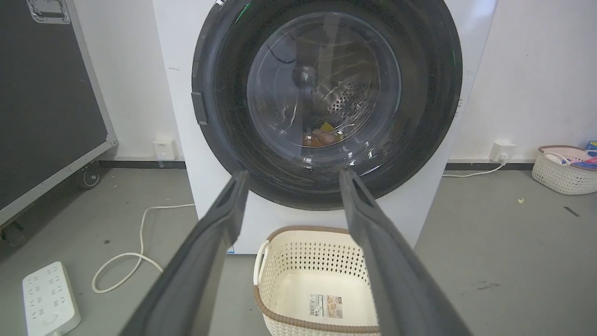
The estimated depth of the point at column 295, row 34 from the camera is 16 inches.
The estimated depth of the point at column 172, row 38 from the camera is 16 inches.
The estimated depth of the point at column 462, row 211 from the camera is 35 inches.
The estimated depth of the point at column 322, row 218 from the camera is 24 inches.
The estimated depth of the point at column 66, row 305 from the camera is 21 inches.
